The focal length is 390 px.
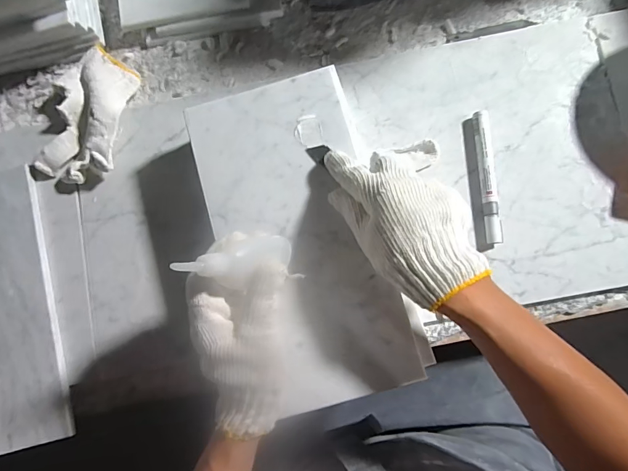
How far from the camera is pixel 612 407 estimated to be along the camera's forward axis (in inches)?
10.77

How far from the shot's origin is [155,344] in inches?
16.66

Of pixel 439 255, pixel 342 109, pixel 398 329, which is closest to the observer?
pixel 439 255

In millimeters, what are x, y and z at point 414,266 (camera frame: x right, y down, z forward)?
(73, 22, 286)

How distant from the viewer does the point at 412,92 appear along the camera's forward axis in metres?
0.456

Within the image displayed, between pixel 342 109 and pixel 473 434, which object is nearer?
pixel 342 109

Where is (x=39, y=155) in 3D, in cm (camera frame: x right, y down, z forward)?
(-31.4, -9.1, 44.5)

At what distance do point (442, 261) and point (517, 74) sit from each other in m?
0.292

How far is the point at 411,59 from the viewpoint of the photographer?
18.21 inches

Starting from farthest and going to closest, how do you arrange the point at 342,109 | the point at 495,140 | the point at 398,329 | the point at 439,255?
the point at 495,140 → the point at 342,109 → the point at 398,329 → the point at 439,255

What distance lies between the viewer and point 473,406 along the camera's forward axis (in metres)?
0.464

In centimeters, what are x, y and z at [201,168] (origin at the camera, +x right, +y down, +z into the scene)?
(-10.8, -6.4, 37.7)

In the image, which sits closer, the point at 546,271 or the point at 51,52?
the point at 546,271

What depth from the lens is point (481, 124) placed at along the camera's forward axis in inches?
16.89

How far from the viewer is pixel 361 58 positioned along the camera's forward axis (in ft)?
1.546

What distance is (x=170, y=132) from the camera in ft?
1.506

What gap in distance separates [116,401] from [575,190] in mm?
551

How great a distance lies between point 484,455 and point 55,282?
0.518m

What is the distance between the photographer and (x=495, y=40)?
17.84 inches

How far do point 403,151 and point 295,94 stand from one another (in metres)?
0.137

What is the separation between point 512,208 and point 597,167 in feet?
0.337

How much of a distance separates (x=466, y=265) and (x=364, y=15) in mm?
349

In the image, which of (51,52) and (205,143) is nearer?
(205,143)
